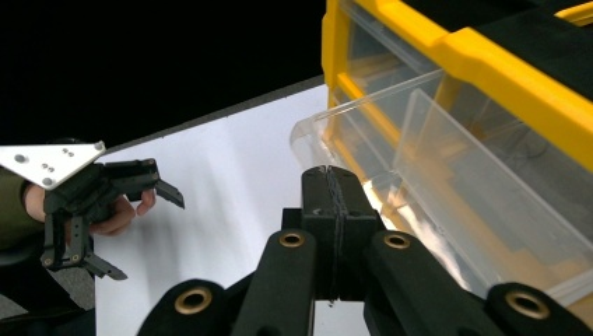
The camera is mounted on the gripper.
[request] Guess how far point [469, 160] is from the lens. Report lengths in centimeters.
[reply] Roughly 15.7 centimeters
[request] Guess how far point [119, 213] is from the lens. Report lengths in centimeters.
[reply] Roughly 38.6 centimeters
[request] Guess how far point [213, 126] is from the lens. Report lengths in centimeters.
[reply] Roughly 57.7 centimeters
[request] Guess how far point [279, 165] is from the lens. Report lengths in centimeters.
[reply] Roughly 51.4 centimeters
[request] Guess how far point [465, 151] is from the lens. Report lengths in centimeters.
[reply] Roughly 15.7 centimeters
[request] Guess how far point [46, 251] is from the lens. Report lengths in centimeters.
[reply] Roughly 29.2 centimeters
